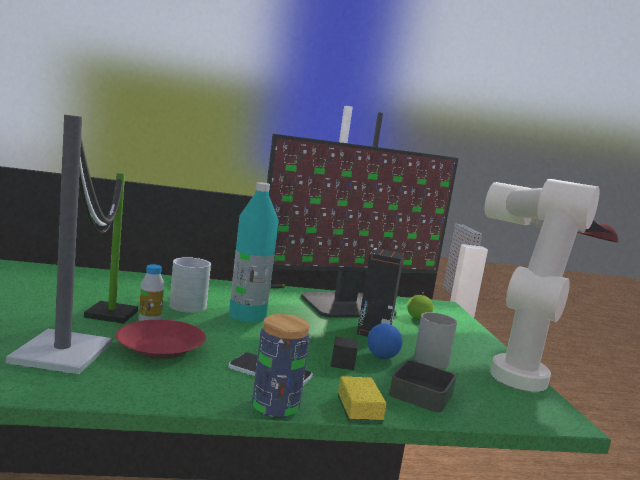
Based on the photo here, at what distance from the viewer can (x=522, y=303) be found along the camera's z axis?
1.086m

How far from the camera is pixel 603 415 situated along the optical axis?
280.8 cm

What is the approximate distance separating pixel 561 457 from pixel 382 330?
5.566 ft

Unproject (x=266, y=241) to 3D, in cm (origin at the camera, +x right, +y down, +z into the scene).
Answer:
(-11.8, 0.3, 122.0)

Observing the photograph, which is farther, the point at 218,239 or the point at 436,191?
the point at 218,239

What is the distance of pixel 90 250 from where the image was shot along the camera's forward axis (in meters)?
1.676

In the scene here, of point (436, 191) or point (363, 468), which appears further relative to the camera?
point (363, 468)

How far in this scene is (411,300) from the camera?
1426mm

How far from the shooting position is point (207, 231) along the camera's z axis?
1.710 m

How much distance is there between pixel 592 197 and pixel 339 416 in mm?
649

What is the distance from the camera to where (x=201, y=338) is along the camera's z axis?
107.4 cm

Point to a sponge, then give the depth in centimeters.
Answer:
[361, 400], 88.1 centimeters

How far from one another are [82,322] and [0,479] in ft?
3.357

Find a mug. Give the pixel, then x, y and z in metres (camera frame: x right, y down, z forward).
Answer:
[189,284], at (-0.293, 0.100, 1.244)

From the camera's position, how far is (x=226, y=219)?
1710mm

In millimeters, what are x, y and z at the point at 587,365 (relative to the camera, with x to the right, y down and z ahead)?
(1678, 787, 3471)

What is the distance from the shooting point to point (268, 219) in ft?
3.978

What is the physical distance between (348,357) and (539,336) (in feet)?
1.244

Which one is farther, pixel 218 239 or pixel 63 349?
pixel 218 239
